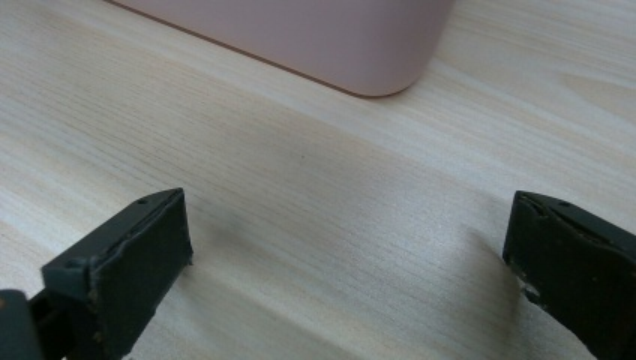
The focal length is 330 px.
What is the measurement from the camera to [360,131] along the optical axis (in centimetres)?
11.9

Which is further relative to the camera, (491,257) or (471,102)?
(471,102)

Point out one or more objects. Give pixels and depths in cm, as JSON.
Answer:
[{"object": "pink case", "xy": [315, 38], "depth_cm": 10.7}]

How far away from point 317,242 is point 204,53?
0.095 meters

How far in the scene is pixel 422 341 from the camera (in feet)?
0.287

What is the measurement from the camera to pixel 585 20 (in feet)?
0.484

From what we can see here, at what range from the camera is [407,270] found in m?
0.096

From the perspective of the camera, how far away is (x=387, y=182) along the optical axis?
0.109 m

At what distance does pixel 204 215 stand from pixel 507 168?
10.3 cm

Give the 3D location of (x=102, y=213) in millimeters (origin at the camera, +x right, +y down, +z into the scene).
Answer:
(-69, 11, 104)

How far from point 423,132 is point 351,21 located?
1.87 inches

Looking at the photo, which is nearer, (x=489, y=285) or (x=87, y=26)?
(x=489, y=285)

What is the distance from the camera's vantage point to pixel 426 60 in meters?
0.118

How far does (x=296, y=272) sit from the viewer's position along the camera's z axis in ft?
0.314

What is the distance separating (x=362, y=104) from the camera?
12.4cm

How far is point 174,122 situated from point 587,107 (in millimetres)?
157

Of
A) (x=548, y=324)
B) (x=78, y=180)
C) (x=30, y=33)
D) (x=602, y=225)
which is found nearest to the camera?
(x=602, y=225)

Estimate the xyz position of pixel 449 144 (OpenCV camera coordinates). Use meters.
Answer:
(0.047, -0.012, 0.116)
